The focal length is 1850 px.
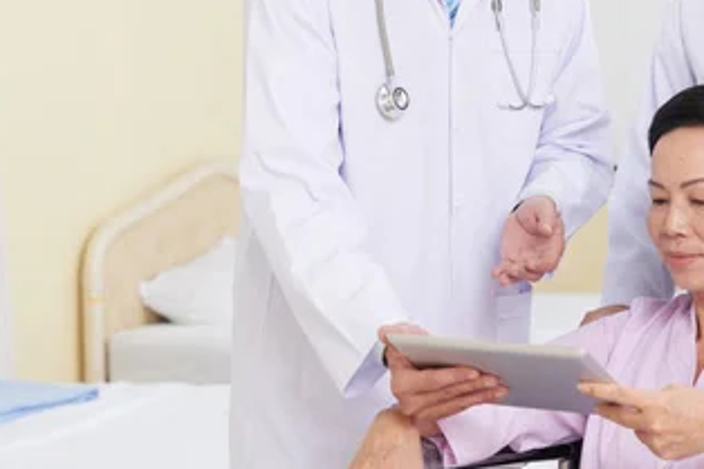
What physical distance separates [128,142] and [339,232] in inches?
126

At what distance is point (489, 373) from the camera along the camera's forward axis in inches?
77.5

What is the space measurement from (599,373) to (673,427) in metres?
0.13

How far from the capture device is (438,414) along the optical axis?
2.07 metres

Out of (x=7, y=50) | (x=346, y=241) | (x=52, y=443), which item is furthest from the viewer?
(x=7, y=50)

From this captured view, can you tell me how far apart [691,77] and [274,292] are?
0.68 meters

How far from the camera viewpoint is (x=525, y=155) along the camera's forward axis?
2.36 m

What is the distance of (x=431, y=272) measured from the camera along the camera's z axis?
2.29 metres

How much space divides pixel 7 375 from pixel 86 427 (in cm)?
78

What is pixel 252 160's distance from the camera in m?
2.18

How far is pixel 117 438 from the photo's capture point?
3603 millimetres

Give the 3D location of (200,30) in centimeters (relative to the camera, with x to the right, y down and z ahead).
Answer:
(-46, -62, 556)

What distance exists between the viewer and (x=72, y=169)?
5004mm

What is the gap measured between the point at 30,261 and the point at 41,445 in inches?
54.1

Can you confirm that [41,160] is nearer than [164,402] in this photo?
No

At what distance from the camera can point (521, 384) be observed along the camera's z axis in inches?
78.2

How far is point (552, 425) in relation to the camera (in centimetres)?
227

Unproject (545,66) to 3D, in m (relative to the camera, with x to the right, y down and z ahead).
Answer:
(0.25, -0.22, 2.37)

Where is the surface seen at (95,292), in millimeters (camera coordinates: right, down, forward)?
(-687, 156, 4953)

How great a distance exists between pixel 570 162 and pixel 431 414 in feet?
1.56

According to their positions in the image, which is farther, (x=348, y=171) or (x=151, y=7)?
(x=151, y=7)

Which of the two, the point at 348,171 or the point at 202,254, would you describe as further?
the point at 202,254

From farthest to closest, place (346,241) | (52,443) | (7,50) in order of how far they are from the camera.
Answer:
(7,50) → (52,443) → (346,241)
